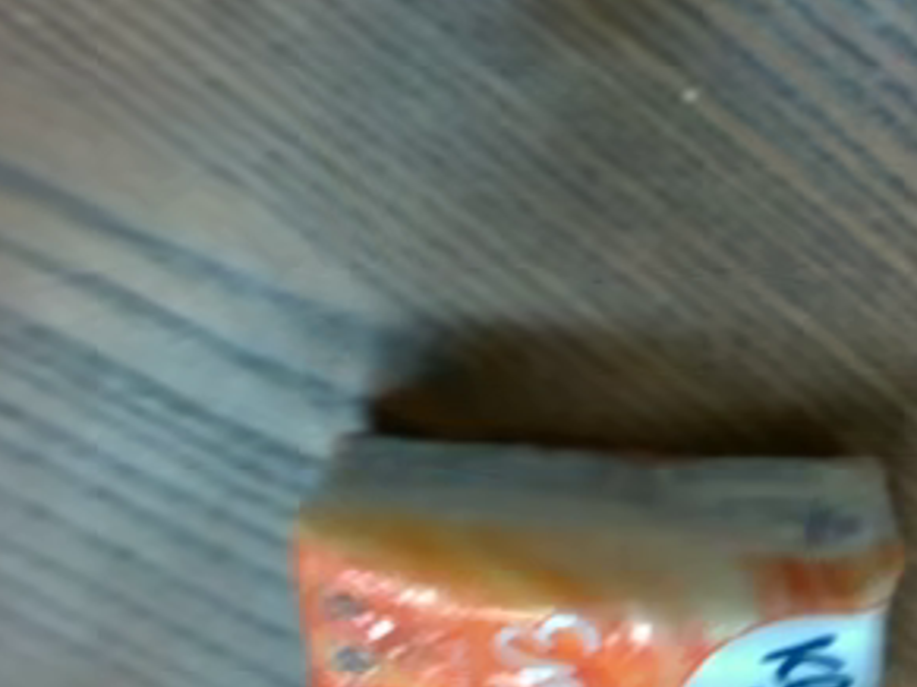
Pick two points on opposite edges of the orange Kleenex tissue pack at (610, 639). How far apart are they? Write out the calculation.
Actual size ≈ 6.9 cm
Endpoints: (305, 624), (884, 654)
Apparent size = √((884 − 305)² + (654 − 624)²) = 580 px
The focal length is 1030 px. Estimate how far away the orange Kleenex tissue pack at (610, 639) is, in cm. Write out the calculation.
Depth = focal length × actual size / apparent size = 1030 × 6.9 / 580 = 12.3 cm
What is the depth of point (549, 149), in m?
0.132
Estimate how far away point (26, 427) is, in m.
0.159
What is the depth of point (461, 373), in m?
0.146
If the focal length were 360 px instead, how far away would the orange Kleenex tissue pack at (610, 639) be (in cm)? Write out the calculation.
Depth = focal length × actual size / apparent size = 360 × 6.9 / 580 = 4.3 cm
